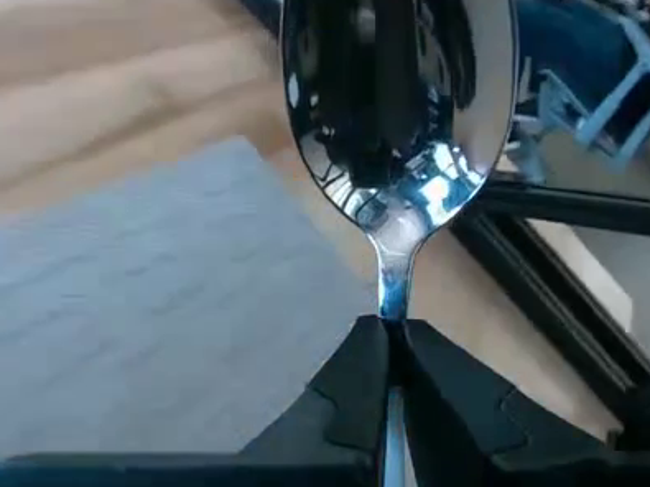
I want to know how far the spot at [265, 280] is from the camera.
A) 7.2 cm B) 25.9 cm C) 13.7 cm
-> B
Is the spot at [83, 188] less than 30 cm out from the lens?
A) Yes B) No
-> A
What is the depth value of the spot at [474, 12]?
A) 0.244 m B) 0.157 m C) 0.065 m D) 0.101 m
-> D
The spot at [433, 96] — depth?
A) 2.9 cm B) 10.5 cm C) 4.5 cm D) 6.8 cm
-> B
